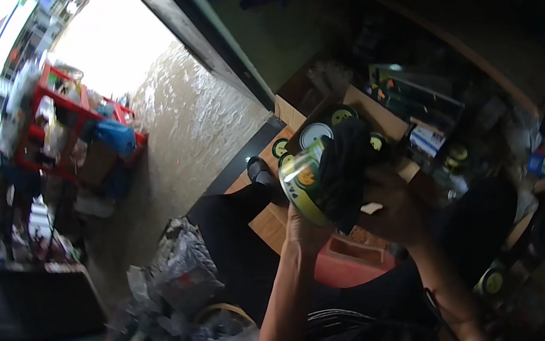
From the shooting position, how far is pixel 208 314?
914 millimetres

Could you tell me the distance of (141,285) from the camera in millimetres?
971

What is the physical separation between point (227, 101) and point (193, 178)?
0.486 meters

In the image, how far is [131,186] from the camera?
1.454 metres

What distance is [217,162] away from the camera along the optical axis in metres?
1.322

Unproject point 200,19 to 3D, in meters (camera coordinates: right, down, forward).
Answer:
(-0.231, -0.430, 0.593)

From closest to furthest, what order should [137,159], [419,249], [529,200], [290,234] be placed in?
1. [419,249]
2. [290,234]
3. [529,200]
4. [137,159]

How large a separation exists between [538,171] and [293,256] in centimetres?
93.1

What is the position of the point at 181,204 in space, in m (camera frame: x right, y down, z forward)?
(-0.534, 0.191, 1.354)

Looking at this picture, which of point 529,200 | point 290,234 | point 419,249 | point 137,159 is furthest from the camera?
point 137,159

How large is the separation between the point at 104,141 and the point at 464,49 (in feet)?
5.711

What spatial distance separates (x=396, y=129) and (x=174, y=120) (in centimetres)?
136.1

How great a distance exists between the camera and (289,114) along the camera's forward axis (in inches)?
38.20

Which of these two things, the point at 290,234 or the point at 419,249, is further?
the point at 290,234

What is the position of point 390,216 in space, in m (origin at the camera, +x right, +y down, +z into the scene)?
(0.132, 0.053, 0.252)

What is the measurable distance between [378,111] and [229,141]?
84.5 centimetres

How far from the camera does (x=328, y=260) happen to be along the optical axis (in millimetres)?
569

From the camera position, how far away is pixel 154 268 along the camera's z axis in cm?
116.6

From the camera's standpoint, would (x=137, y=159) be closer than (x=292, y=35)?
No

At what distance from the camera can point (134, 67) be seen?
6.206 feet

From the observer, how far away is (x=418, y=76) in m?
0.700

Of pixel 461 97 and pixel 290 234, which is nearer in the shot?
pixel 290 234

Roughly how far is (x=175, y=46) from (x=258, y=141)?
134.0 centimetres
